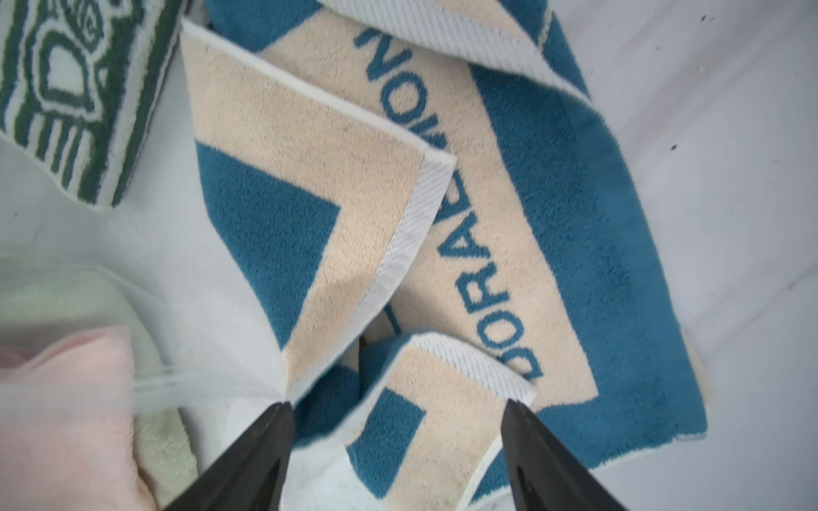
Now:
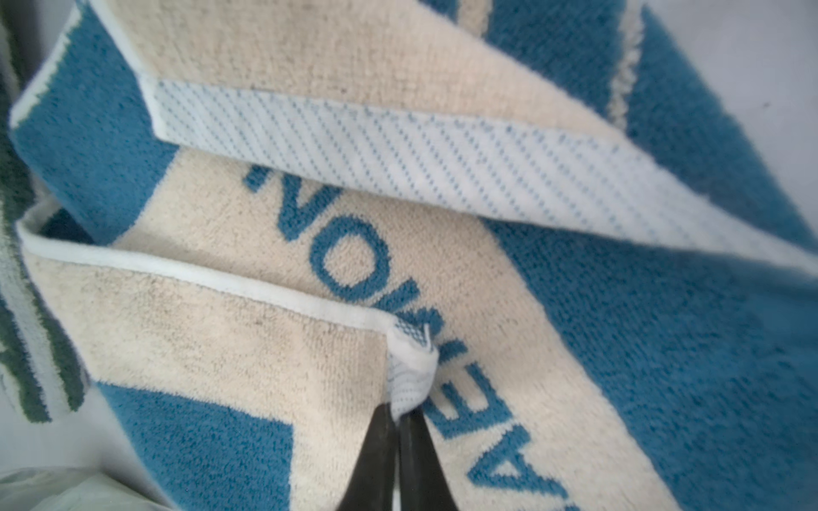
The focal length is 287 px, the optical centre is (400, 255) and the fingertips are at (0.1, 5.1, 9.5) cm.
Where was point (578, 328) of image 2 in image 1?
[510, 151]
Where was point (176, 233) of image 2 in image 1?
[295, 61]
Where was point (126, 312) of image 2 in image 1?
[254, 99]
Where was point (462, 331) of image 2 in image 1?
[455, 149]
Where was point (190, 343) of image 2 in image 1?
[287, 136]
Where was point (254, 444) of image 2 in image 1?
[308, 218]
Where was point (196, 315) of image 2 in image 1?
[300, 117]
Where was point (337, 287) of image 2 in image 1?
[392, 113]
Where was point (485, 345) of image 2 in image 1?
[465, 158]
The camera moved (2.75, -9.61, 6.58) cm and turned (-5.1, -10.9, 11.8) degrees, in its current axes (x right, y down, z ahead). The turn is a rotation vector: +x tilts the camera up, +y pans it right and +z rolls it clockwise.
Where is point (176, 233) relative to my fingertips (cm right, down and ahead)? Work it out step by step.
Same point in image 1: (295, 61)
Lens distortion: small, but non-square pixels can throw off triangulation
Depth by eye: about 9.2 cm
Right of the camera = (x - centre x) * depth / focal length = (176 - 400) * 9.2 / 287 = -7.2 cm
Down from the camera = (y - centre y) * depth / focal length = (233 - 255) * 9.2 / 287 = -0.7 cm
From the fingertips = (right, down, depth) - fingertips = (-7.2, -0.7, 9.2) - (0.1, 5.1, 9.5) = (-7.3, -5.8, -0.3) cm
Between the fingers? no
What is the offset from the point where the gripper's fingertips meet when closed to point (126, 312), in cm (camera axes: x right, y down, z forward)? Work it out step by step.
Same point in image 1: (254, 99)
Lens distortion: small, but non-square pixels can throw off triangulation
Depth by eye: about 9.9 cm
Right of the camera: about -9.5 cm
Down from the camera: about 1.8 cm
From the fingertips = (right, down, depth) - fingertips = (-9.5, 1.8, 9.9) - (0.1, 5.1, 9.5) = (-9.6, -3.3, 0.4) cm
Between the fingers? no
